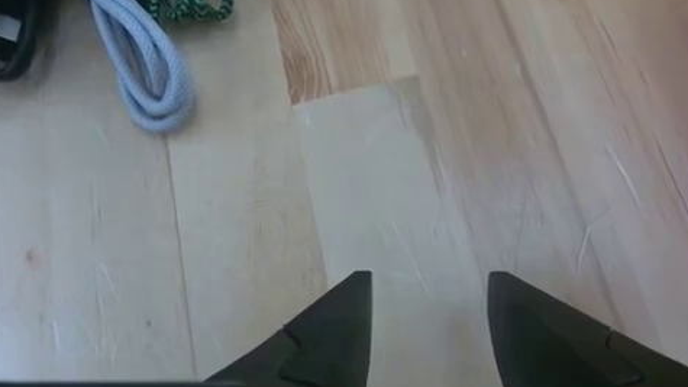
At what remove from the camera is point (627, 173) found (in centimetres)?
13.7

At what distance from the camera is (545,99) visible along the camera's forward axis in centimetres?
14.8

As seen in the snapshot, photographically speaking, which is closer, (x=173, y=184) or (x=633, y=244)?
(x=633, y=244)

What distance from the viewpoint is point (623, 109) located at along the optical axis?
0.468 feet

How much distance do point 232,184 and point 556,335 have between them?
0.374ft

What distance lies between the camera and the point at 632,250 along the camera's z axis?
0.427ft

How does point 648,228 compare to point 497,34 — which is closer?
point 648,228

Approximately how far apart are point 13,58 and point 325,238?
0.12 metres

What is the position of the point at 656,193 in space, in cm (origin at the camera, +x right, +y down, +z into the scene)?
(9.5, 0.0, 13.3)

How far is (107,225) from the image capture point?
0.16m

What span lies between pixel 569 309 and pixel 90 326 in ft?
0.46

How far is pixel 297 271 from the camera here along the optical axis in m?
0.14

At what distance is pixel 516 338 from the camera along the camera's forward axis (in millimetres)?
85

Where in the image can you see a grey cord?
(139,51)

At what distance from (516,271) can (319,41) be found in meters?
0.10

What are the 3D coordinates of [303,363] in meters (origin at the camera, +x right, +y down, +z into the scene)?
(-0.005, 0.023, 0.064)

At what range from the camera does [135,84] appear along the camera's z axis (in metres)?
0.16
